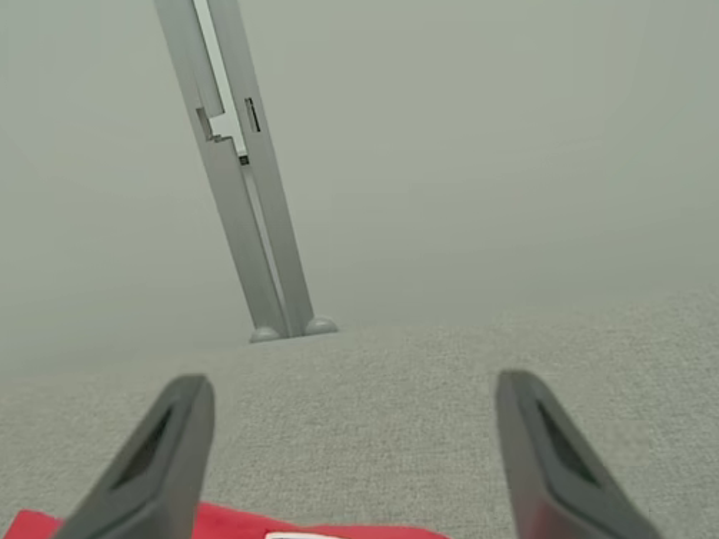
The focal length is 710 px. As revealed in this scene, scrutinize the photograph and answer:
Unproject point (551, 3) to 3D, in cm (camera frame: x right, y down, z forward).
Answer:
(18.1, -25.0, 70.0)

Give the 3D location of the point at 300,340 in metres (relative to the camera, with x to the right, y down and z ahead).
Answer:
(-0.041, 0.051, 0.493)

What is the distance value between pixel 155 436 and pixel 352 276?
732 millimetres

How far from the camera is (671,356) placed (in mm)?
384

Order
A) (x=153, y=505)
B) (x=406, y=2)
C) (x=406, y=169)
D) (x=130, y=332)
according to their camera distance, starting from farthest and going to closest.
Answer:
1. (x=130, y=332)
2. (x=406, y=169)
3. (x=406, y=2)
4. (x=153, y=505)

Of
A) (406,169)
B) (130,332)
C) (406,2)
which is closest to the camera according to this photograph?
(406,2)

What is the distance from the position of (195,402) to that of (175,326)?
79.1 cm

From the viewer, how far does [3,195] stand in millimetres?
813

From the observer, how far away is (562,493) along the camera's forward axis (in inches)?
3.28

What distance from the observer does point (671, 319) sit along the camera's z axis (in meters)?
0.43

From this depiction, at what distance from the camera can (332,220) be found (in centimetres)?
79.9

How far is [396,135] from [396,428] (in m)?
0.46

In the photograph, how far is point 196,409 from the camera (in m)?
0.10

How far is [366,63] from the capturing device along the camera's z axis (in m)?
0.73

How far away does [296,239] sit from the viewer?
814 mm

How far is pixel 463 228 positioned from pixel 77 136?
0.44m

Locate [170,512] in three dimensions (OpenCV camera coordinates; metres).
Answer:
(-0.023, 0.029, 0.081)

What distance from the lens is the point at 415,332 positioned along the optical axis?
0.48m

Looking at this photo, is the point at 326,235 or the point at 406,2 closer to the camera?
the point at 406,2

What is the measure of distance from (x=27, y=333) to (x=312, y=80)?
483mm

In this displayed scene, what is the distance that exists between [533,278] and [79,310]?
0.55m

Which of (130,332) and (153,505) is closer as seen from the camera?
(153,505)

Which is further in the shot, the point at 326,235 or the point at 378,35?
the point at 326,235
